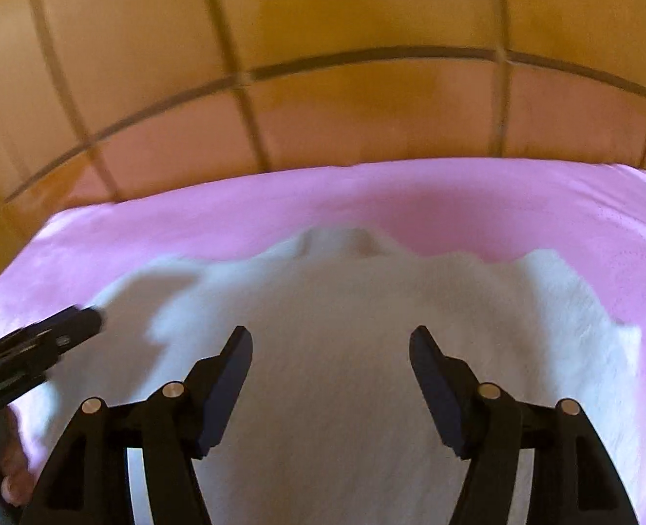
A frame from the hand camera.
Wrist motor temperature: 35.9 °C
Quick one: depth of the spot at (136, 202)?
Looks like 46.5 cm.
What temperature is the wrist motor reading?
The wrist motor is reading 35.9 °C.
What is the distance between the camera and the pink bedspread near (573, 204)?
27.9 cm.
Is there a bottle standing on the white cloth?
No, there is no bottle on the white cloth.
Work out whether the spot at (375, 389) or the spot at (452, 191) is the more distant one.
The spot at (452, 191) is the more distant one.
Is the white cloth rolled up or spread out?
Spread out
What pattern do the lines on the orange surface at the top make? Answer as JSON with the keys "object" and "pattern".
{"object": "orange surface", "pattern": "grid of tiles"}
